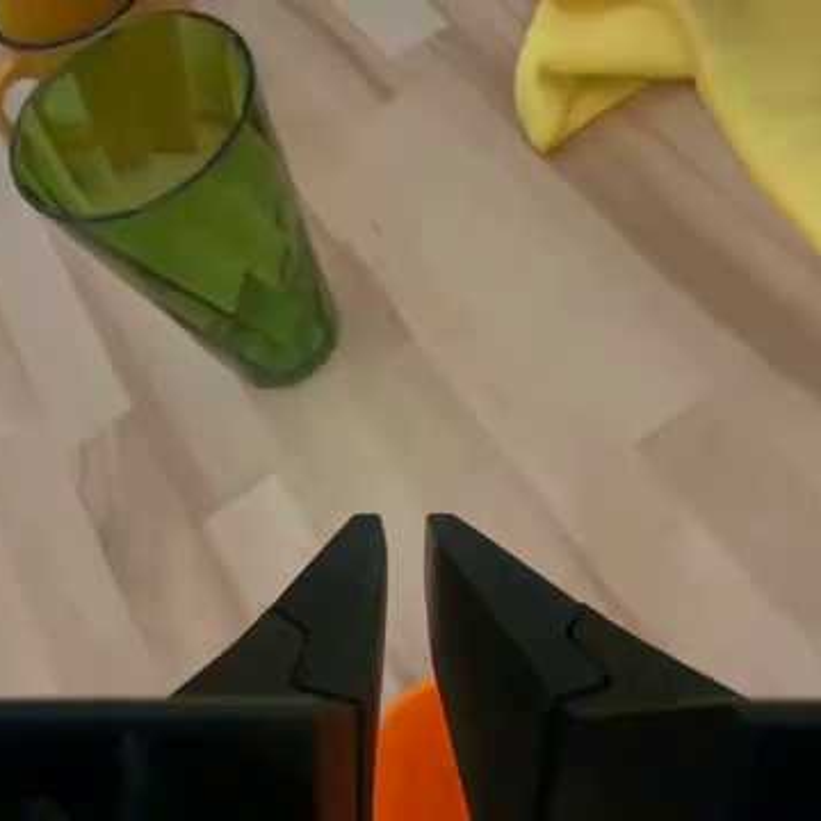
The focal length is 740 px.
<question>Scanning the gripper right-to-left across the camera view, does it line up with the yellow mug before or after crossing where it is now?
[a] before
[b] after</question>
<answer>b</answer>
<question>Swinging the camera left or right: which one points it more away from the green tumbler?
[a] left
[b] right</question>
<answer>b</answer>
